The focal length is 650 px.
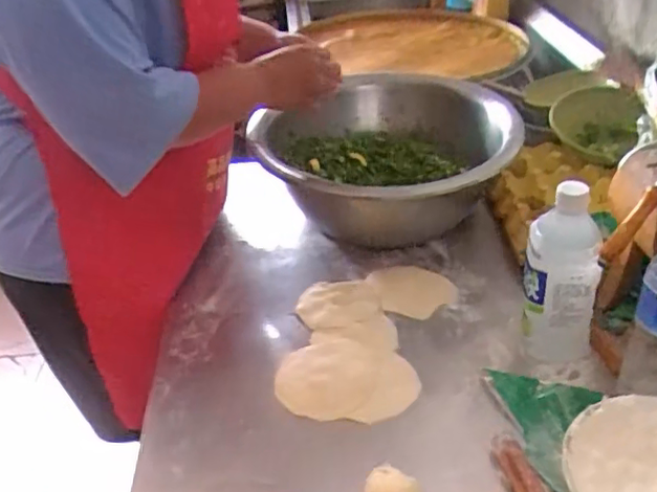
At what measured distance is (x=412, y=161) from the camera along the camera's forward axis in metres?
1.09

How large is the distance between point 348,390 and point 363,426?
0.161 ft

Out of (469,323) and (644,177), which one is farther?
(469,323)

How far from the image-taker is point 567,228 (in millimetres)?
684

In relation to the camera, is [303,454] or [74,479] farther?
[74,479]

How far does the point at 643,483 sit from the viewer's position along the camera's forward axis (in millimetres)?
568

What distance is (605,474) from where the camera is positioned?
575 mm

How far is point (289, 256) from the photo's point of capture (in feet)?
3.22

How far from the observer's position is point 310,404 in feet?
2.43

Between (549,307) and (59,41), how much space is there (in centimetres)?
61.2

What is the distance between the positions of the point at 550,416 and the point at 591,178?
0.49 meters

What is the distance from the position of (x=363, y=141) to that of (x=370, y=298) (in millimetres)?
357

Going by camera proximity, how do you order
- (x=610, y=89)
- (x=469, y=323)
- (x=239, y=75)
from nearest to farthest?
(x=469, y=323) → (x=239, y=75) → (x=610, y=89)

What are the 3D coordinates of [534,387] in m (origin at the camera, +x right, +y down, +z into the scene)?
(0.235, 0.162, 0.727)

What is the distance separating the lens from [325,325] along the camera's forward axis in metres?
0.85

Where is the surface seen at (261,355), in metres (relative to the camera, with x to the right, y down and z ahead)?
(-0.084, 0.139, 0.824)

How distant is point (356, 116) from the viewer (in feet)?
3.70

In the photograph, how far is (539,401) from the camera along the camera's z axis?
720 millimetres

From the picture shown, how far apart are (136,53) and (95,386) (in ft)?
1.77

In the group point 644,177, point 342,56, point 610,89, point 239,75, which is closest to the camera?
point 644,177

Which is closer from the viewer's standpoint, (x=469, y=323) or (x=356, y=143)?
(x=469, y=323)

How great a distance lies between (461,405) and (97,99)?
539 mm

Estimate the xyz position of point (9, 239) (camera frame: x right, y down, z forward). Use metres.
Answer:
(-0.427, -0.009, 0.892)
